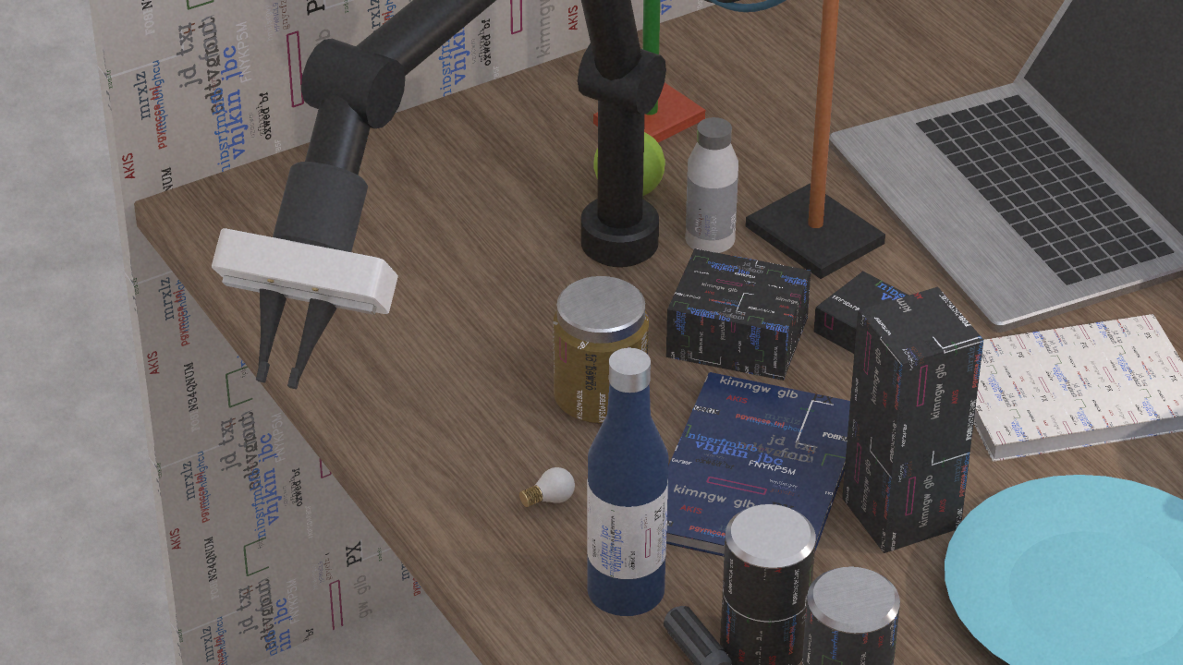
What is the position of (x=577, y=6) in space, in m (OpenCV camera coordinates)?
(-0.014, -0.313, 2.718)

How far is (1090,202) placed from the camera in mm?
2547

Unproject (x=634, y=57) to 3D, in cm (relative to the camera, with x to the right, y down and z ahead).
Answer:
(3.6, -22.9, 236.1)

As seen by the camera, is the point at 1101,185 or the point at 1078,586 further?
the point at 1101,185

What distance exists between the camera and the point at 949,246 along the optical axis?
249.9 centimetres

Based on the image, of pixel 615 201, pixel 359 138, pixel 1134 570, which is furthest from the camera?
pixel 615 201

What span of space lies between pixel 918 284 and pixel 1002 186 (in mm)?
153

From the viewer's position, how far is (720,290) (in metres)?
2.384

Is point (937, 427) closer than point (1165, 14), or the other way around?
point (937, 427)

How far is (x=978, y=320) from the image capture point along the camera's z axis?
2.439m

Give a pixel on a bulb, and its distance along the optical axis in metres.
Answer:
(550, 488), 2.244 metres

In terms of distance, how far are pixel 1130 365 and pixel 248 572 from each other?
100.0cm

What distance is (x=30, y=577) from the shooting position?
3.100 meters

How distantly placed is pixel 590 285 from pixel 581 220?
19.3 centimetres

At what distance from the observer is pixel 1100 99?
2.602 m

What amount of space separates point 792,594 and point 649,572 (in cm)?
13.0

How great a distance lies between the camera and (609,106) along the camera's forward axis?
2399mm

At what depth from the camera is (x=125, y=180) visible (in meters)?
2.545
